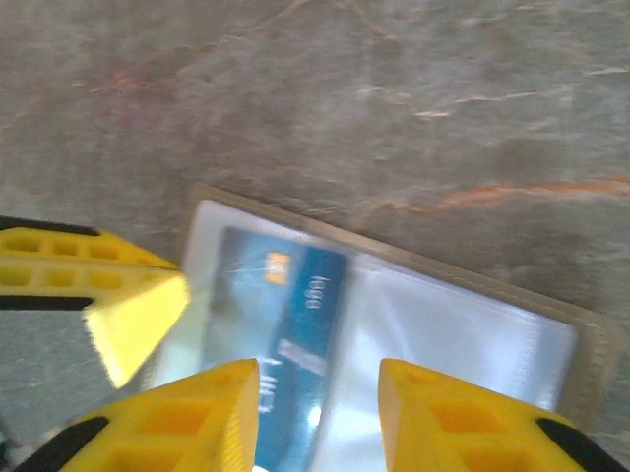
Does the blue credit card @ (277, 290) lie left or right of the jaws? Left.
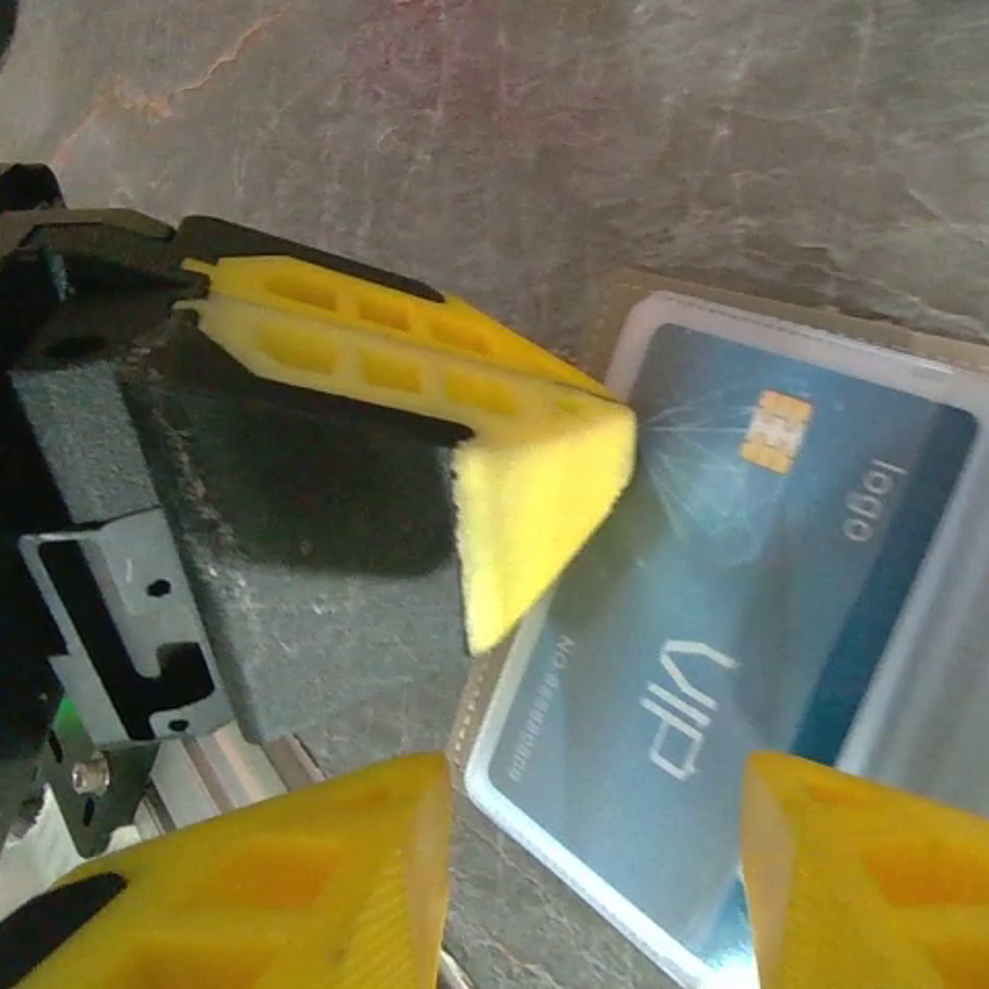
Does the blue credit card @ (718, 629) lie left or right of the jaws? Right.
